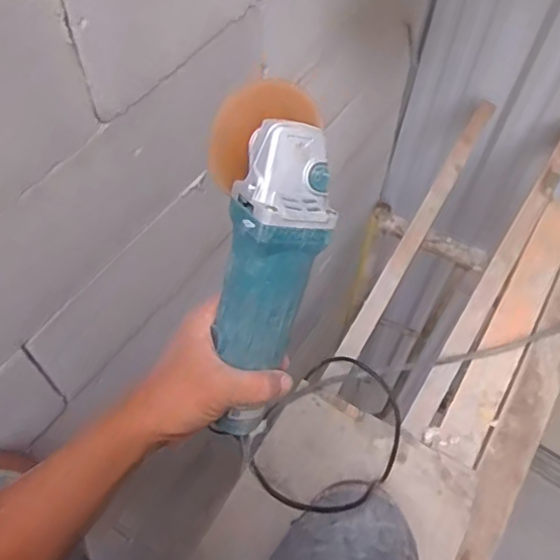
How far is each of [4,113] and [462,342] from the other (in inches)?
31.48

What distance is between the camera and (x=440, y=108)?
5.087ft

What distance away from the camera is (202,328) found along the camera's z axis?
475 mm

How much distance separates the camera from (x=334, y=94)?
45.30 inches

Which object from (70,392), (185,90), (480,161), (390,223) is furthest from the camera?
(480,161)

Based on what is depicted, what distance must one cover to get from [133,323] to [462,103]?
102.1 cm

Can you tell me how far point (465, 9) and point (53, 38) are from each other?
3.510 ft

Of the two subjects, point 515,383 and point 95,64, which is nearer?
point 95,64

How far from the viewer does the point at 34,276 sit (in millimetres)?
678

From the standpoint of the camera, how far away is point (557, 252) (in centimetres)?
115.0

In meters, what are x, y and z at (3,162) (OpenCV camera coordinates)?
(-0.256, -0.108, 0.547)

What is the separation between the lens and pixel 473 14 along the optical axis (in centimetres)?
131.4

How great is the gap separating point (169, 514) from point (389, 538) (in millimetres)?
1133

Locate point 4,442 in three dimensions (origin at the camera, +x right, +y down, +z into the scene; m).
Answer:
(-0.373, 0.220, 0.810)

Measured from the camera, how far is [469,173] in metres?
1.614

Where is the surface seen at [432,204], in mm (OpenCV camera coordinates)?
(299, -149, 1190)

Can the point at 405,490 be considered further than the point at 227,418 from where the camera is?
Yes

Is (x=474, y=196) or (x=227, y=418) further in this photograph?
(x=474, y=196)

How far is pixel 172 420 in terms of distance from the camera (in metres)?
0.456

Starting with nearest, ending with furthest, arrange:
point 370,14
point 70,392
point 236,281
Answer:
point 236,281
point 70,392
point 370,14

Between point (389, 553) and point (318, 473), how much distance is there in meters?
0.226

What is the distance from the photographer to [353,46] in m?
1.121

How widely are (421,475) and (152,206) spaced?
1.850ft
